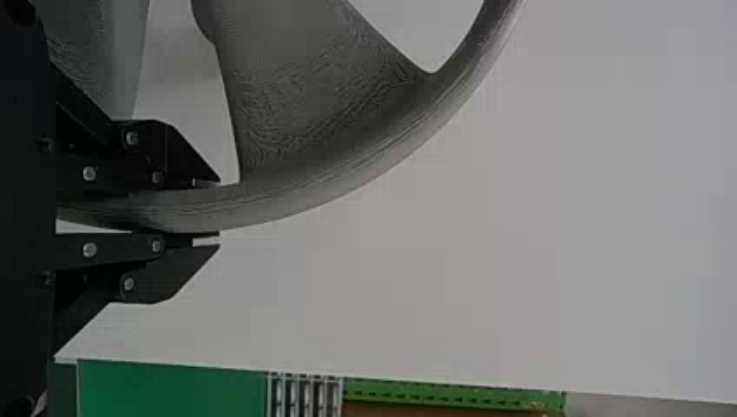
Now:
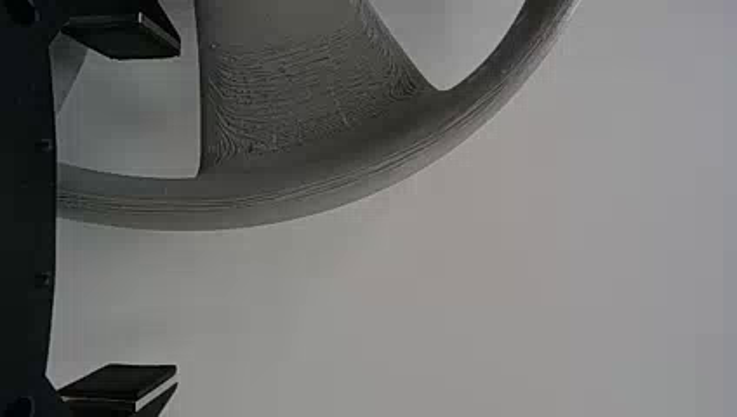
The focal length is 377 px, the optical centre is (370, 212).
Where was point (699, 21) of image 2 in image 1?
[575, 83]
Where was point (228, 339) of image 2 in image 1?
[250, 295]
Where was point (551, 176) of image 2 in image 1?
[468, 191]
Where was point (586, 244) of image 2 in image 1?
[492, 237]
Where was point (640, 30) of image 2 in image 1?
[533, 89]
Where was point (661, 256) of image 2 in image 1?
[545, 247]
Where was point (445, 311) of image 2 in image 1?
[393, 281]
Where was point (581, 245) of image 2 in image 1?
[488, 238]
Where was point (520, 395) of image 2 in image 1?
[444, 338]
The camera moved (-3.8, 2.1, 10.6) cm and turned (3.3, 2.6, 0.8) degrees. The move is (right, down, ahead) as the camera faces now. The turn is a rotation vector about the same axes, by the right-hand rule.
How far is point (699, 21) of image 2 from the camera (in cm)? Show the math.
Match in image 1: (575, 83)
Lens distortion: small
Without the rotation = (575, 83) rotated by (-3.3, -2.6, -0.8) degrees = (548, 107)
Disparity in x = 548 - 699 = -151 px
Pixels from centre = 548 - 370 = 178 px
Depth = (focal length * move right - pixels from centre * move ahead) / disparity = (377 * (-3.8) - 178 * 10.6) / (-151) = (-1432.6 - 1886.8) / (-151) = -3319.4 / (-151) = 22.0 cm
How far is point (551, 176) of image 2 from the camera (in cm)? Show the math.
Match in image 1: (468, 191)
Lens distortion: small
Without the rotation = (468, 191) rotated by (-3.3, -2.6, -0.8) degrees = (450, 212)
Disparity in x = 450 - 551 = -101 px
Pixels from centre = 450 - 370 = 80 px
Depth = (focal length * move right - pixels from centre * move ahead) / disparity = (377 * (-3.8) - 80 * 10.6) / (-101) = (-1432.6 - 848) / (-101) = -2280.6 / (-101) = 22.6 cm
